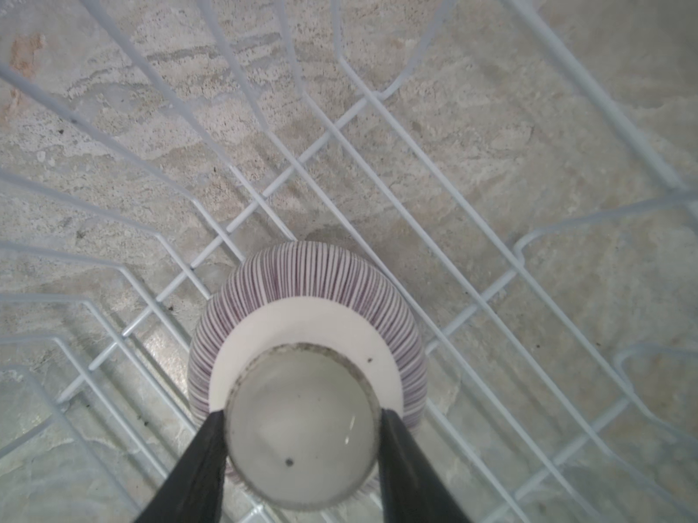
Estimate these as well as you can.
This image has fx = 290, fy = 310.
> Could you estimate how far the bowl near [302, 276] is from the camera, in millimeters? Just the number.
104
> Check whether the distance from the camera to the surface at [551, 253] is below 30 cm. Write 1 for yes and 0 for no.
1
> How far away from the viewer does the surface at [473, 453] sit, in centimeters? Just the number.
18.5
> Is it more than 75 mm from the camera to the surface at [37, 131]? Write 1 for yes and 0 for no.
1
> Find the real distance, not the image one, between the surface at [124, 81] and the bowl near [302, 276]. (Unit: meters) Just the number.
0.167
